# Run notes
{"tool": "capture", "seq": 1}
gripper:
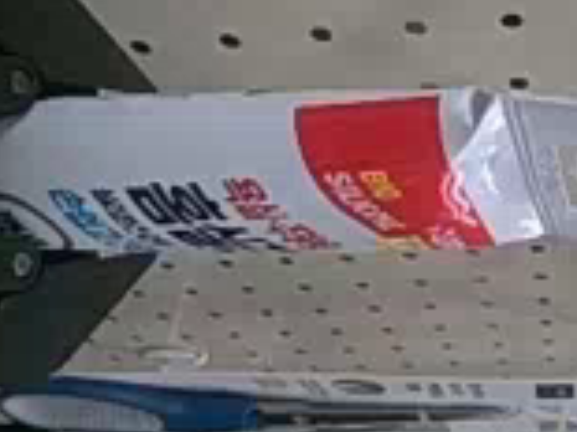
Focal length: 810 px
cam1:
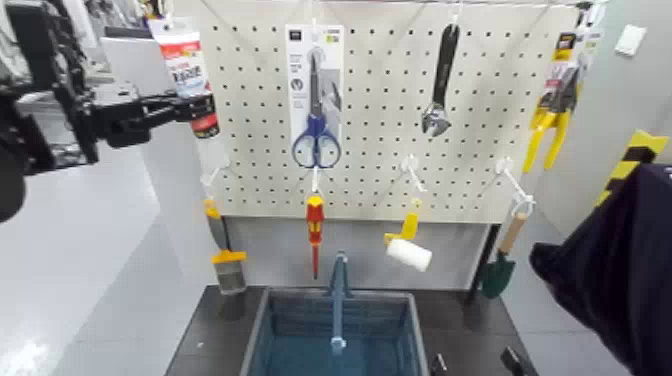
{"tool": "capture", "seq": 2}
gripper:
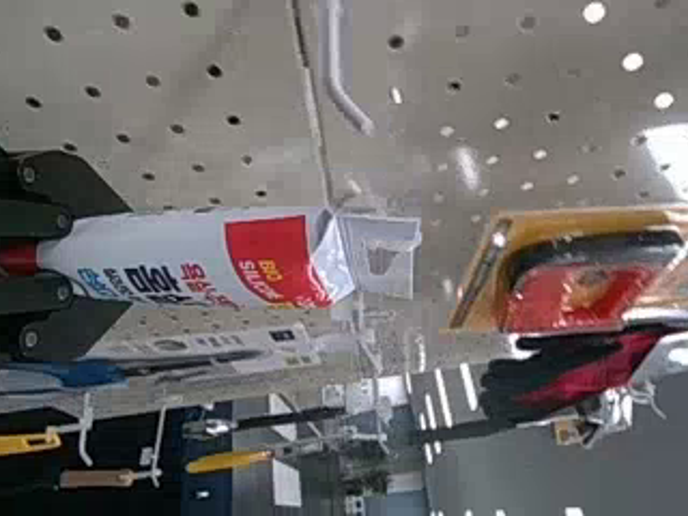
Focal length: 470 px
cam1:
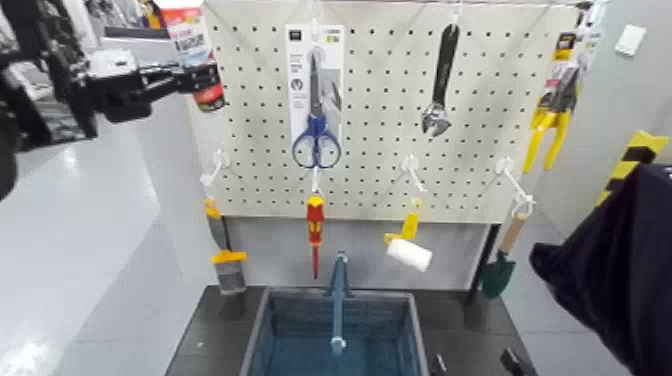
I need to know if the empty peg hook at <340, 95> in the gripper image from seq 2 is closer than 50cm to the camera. yes
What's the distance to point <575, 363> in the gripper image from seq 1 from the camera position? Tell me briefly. Around 46.6cm.
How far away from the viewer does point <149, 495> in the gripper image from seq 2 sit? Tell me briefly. It's 142.8cm away.
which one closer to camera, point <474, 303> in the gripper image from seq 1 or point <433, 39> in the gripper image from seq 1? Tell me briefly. It looks like point <433, 39> in the gripper image from seq 1 is nearer.
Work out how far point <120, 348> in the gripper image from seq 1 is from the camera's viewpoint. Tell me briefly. That's 50.7cm.
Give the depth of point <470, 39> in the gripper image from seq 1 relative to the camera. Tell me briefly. Looks like 23.7cm.
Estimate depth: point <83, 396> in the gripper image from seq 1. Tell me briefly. Looks like 28.5cm.
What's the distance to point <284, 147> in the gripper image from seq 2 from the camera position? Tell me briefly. Approximately 25.4cm.
